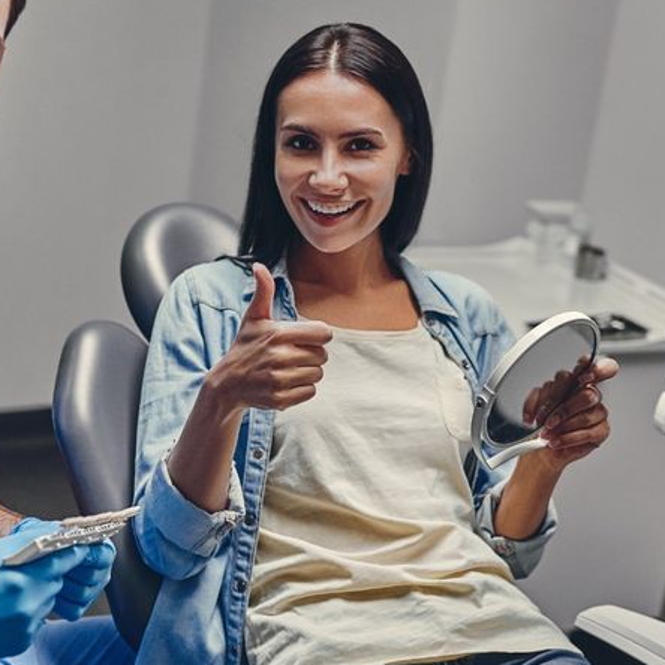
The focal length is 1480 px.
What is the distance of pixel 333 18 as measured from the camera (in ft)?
10.4

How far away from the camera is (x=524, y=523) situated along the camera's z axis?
1.81 m

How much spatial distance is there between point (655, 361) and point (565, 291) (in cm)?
29

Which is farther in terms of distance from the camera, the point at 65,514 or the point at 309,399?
the point at 65,514

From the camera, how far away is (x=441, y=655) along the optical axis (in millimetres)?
1612

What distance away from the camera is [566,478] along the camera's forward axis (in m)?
2.65

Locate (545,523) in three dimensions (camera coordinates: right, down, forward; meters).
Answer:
(0.26, 0.24, 1.85)

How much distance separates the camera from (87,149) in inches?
128

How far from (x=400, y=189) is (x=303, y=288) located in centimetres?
19

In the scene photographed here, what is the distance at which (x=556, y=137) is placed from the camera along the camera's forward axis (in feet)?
10.8

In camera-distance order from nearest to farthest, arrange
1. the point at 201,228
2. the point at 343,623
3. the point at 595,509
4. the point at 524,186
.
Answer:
the point at 343,623
the point at 201,228
the point at 595,509
the point at 524,186

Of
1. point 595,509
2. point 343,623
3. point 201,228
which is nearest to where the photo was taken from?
point 343,623

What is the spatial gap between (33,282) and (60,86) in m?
0.45

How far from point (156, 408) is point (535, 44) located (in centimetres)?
168

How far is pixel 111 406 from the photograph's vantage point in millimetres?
1793

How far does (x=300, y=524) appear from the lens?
1690 millimetres

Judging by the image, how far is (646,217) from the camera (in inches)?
132

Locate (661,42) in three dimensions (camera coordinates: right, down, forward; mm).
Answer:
(713, -630, 3263)

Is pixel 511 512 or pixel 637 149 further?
pixel 637 149

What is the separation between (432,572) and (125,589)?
0.35m

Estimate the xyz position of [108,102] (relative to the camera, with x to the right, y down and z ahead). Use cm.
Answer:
(-49, -51, 326)

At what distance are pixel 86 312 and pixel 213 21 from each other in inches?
28.5

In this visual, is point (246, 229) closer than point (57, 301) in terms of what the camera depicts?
Yes
